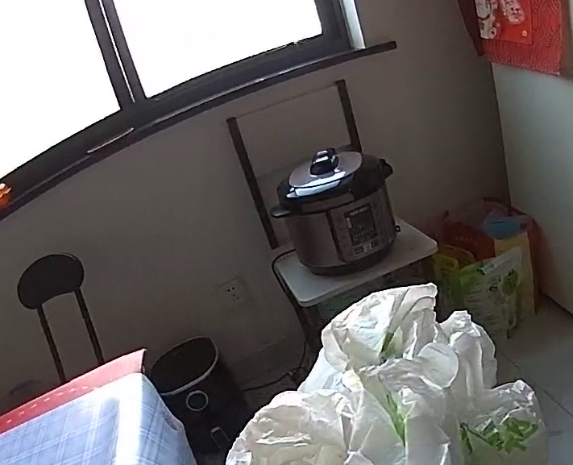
How much more depth does the spot at (58, 176) have than the spot at (430, 463)?
[A] 4ft [B] 8ft [C] 12ft [D] 6ft
=> A
How much more depth does the spot at (568, 168) have than the spot at (432, 427)?
[A] 2ft [B] 1ft [C] 8ft [D] 4ft
=> D
How far is the spot at (430, 463) away from the spot at (568, 168)?
[A] 9ft [B] 4ft [C] 2ft [D] 1ft
=> B
